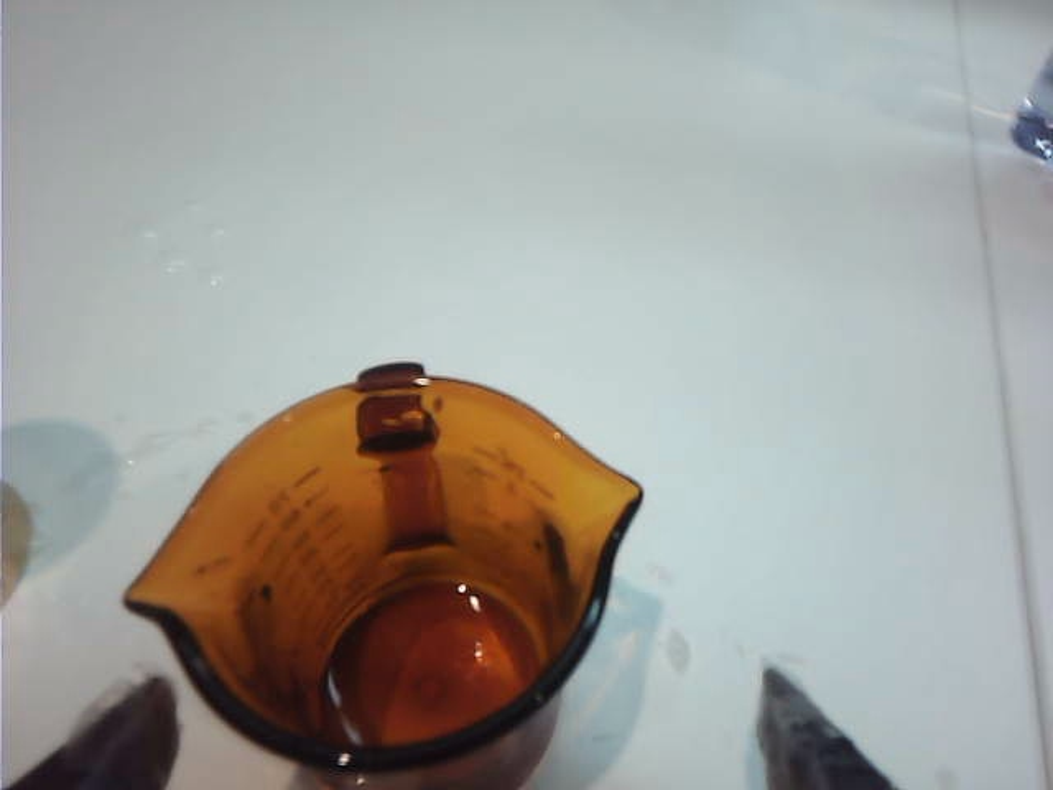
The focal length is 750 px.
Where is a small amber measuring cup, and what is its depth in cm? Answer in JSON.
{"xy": [394, 560], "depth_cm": 15.1}
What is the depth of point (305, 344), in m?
0.208
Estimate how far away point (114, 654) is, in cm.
15.2
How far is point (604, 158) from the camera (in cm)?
27.0
